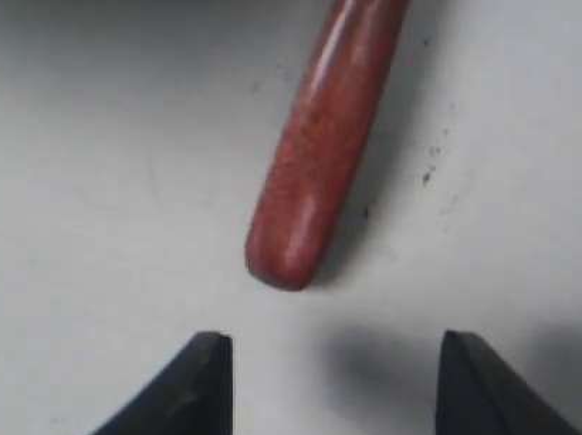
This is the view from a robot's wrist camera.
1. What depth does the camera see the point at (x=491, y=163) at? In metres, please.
Somewhere near 0.132 m.
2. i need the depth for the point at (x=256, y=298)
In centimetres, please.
About 14.6 cm from the camera.
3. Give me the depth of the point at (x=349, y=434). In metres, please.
Approximately 0.156 m.
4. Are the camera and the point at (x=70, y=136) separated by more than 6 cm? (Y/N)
Y
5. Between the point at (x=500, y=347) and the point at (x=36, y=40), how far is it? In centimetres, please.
Around 10.9 cm, point to point.
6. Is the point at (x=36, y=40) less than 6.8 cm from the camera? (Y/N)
N
